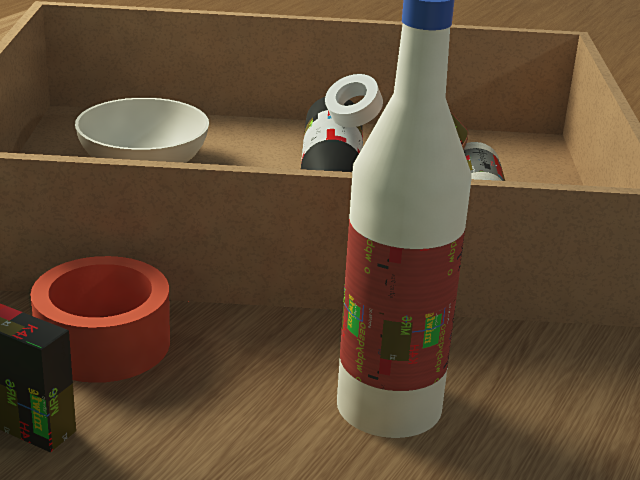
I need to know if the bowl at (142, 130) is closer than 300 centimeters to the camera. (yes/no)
Yes
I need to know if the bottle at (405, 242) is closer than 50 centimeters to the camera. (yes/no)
No
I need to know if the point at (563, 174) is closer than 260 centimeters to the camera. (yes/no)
Yes
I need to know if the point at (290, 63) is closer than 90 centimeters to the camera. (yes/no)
No
